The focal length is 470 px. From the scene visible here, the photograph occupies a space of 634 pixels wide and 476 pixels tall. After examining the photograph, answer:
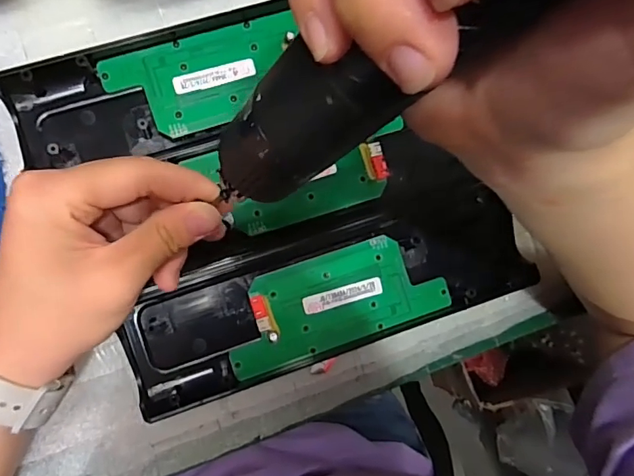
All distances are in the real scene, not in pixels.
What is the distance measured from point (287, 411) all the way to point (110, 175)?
17.7 centimetres

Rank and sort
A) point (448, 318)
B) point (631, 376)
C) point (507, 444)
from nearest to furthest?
point (631, 376)
point (448, 318)
point (507, 444)

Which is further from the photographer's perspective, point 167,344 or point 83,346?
point 167,344

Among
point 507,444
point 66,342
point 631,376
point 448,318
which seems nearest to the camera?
point 66,342

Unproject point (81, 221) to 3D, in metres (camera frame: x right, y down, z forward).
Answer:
(-0.094, -0.006, 0.181)

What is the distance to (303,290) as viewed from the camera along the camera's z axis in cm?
27.8

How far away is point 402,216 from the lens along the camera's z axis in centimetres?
30.5

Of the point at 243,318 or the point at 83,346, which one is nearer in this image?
the point at 83,346

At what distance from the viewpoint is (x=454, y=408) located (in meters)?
1.119

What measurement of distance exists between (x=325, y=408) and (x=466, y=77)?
0.730 ft

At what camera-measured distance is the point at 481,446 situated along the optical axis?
1119mm

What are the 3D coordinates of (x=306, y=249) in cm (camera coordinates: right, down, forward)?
(-0.7, 0.8, 29.3)

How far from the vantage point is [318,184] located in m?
0.290

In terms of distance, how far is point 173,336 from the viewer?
0.872 feet

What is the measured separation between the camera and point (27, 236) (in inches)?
6.81

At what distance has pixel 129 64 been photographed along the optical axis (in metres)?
0.274

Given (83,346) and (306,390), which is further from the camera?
(306,390)

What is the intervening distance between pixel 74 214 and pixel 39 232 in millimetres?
15

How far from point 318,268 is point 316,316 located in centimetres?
2.9

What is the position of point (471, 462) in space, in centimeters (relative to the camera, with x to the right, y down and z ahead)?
(36.6, 53.6, 112.1)

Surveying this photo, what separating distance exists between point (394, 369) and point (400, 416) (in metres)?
0.212

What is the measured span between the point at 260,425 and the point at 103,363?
0.101m

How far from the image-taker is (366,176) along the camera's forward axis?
0.294 m
